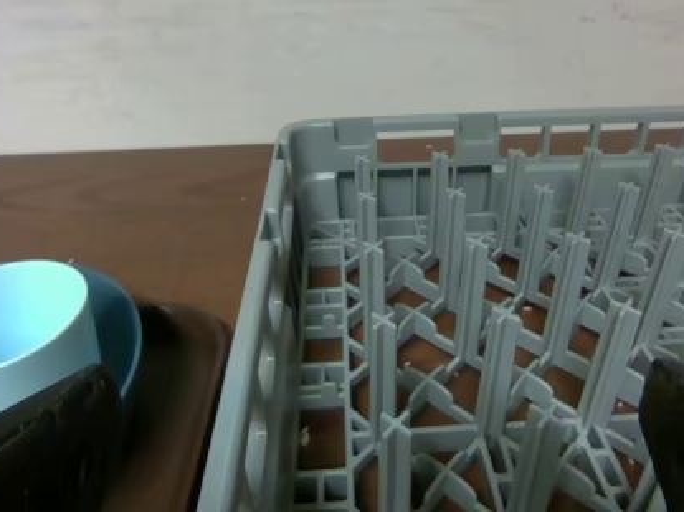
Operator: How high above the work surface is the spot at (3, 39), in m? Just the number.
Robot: 0.126
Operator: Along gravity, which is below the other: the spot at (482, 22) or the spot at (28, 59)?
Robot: spot at (28, 59)
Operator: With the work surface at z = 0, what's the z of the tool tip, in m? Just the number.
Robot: 0.172
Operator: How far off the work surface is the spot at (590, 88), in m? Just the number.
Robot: 0.052
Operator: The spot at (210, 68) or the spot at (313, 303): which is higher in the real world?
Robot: spot at (210, 68)
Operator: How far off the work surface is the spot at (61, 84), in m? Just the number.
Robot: 0.077
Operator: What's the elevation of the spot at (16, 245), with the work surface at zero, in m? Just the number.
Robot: 0.000
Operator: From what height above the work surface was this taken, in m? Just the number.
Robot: 0.251
